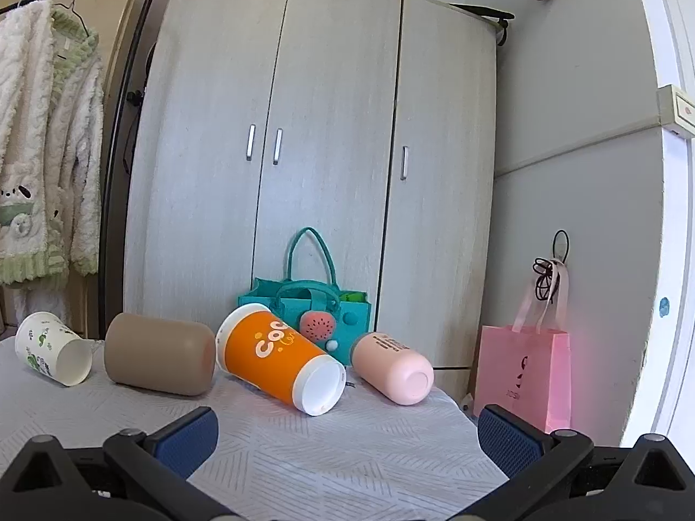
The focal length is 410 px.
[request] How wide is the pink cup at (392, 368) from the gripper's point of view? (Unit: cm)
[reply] 6.0 centimetres
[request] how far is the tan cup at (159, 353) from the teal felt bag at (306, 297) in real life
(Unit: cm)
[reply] 58.6 centimetres
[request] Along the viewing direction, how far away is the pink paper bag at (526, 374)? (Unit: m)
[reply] 0.885 metres
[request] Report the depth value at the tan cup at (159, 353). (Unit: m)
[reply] 0.367 metres
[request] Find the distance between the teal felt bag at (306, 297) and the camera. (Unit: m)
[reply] 0.940 metres
